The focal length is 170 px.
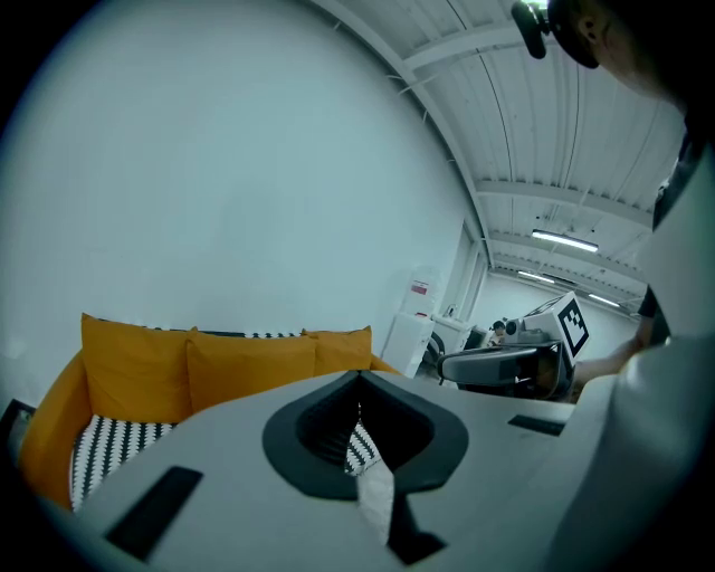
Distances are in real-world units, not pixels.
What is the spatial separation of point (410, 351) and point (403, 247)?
3.008 feet

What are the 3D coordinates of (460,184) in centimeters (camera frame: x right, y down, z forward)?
(154.8, -151.4, 202.7)

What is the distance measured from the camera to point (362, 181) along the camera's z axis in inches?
38.16

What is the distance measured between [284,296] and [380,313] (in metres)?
0.848

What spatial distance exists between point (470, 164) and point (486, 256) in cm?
377.2

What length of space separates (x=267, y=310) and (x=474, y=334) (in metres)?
3.915

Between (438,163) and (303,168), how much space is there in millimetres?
1603

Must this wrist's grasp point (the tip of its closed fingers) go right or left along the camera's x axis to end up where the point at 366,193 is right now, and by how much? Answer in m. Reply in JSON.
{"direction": "right", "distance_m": 0.064}

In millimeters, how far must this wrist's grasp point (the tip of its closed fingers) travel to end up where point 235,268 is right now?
781

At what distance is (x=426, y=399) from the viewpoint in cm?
6.8

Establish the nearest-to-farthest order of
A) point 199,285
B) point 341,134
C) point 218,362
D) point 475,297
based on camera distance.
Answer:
1. point 218,362
2. point 199,285
3. point 341,134
4. point 475,297

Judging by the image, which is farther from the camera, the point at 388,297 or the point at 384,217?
the point at 388,297

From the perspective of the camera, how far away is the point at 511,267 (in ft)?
14.427

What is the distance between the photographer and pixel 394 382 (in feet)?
0.290

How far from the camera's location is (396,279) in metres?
1.454

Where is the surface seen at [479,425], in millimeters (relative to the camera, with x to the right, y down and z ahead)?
(46, 51, 43)

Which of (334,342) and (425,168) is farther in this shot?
(425,168)

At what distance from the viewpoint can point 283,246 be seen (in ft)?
2.549

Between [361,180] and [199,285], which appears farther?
[361,180]

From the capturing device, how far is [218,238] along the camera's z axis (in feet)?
1.884

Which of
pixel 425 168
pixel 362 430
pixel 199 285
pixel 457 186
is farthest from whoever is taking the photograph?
pixel 457 186

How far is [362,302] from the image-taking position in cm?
125.0

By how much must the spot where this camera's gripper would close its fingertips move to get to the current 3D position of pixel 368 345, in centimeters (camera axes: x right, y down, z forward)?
(7.1, 32.7, 94.5)

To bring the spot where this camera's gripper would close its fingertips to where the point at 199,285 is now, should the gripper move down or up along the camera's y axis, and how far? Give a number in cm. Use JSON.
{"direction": "up", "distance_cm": 6.1}

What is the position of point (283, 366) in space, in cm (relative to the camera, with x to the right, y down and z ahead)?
(-30.5, 33.6, 63.7)

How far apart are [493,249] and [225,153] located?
5.835 metres

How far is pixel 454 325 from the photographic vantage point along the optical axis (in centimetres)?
207.5
